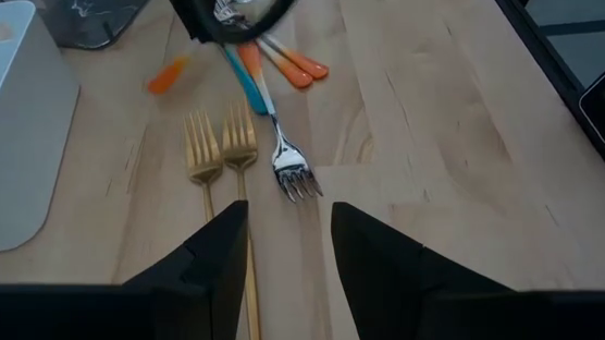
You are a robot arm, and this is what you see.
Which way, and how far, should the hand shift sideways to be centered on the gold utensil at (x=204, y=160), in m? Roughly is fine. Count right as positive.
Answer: -0.06
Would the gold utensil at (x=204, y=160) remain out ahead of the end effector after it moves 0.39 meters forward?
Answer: no
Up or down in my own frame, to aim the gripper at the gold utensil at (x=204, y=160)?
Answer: down
